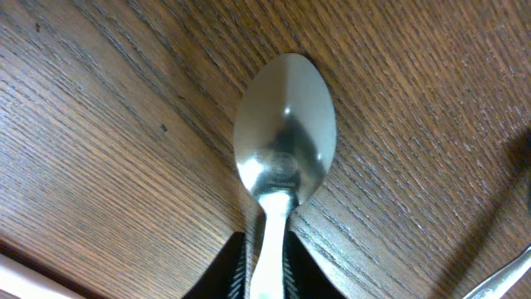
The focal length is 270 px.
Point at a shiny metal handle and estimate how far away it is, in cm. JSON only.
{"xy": [268, 275], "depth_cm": 10.1}
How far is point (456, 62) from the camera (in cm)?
7.7
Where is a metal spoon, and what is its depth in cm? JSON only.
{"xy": [284, 128], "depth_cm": 7.9}
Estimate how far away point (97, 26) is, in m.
0.072
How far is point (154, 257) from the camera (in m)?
0.103
